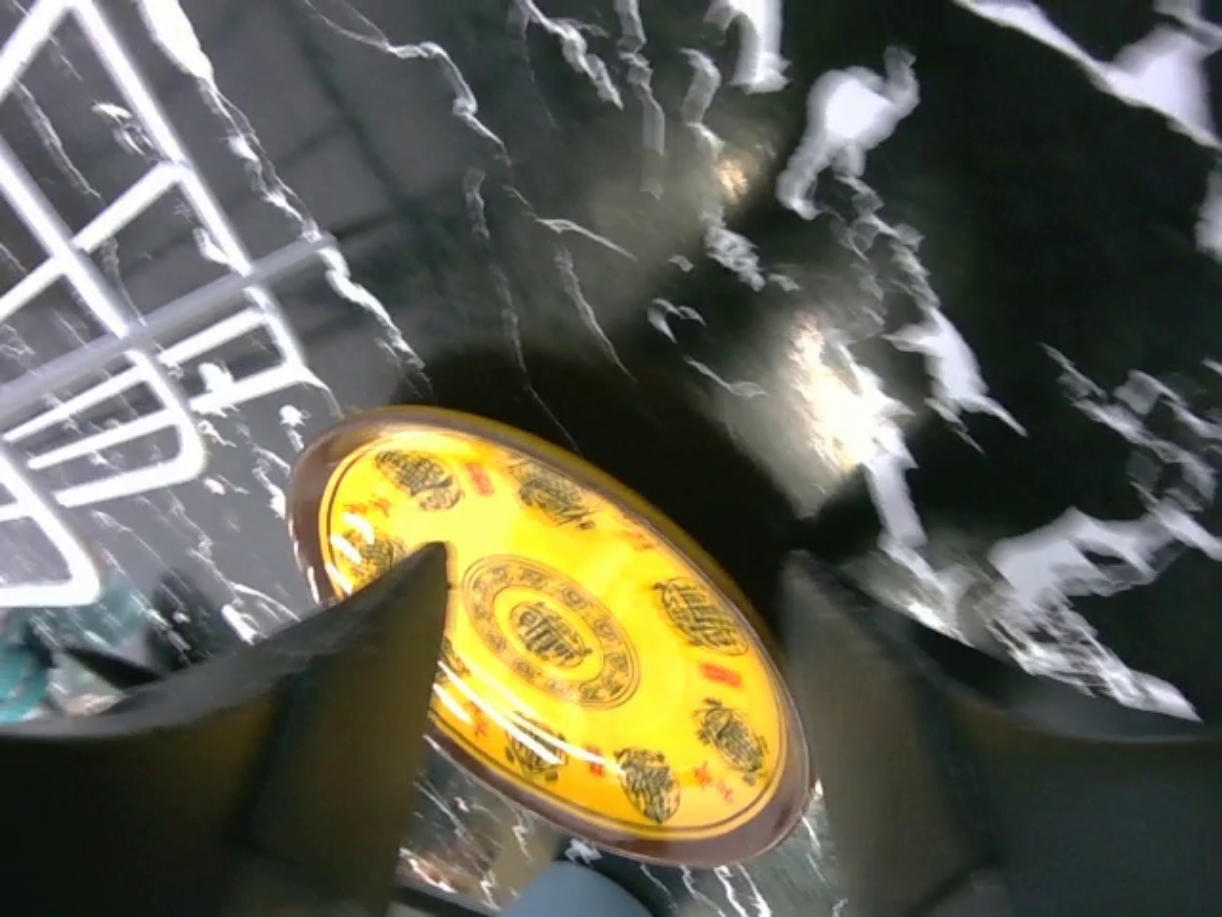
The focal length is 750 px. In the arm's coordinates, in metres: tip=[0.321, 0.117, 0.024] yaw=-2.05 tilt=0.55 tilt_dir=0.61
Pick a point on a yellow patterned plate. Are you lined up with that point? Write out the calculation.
Yellow patterned plate: at (608, 688)
Spot straight below the gripper: (630, 537)
Offset right in the picture ~ -0.008 m
Offset up in the picture ~ -0.055 m
Picture right, in the arm's axes = (cos(yaw), sin(yaw)) = (cos(-2.05), sin(-2.05)) = (-0.461, -0.887)
Picture up, in the arm's axes = (-sin(yaw), cos(yaw)) = (0.887, -0.461)
Move = offset right * picture right + offset up * picture up = -0.008 * (-0.461, -0.887) + (-0.055) * (0.887, -0.461) = (-0.045, 0.032) m
New position = tip + move = (0.321, 0.117) + (-0.045, 0.032) = (0.276, 0.149) m
Length of the move = sqrt((-0.045)**2 + 0.032**2) = 0.055 m
Lined up (within 0.02 m)? 0.055 >= 0.02, so no
